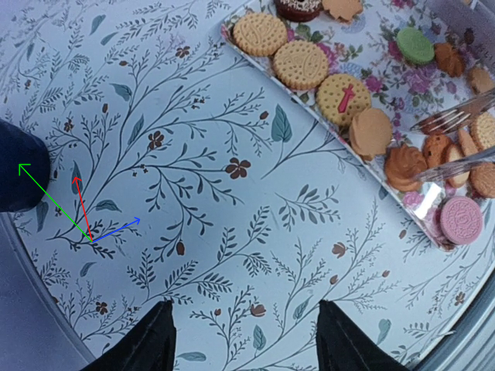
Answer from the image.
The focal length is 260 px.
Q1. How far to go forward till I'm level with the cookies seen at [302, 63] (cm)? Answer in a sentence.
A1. In the gripper's forward direction, the gap from the tips to the cookies seen at [302, 63] measures 16.4 cm.

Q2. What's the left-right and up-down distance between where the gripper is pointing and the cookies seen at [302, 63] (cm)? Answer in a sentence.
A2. For a straight-on approach to the cookies seen at [302, 63], shift the end effector 4.7 cm to the right and 8.9 cm up.

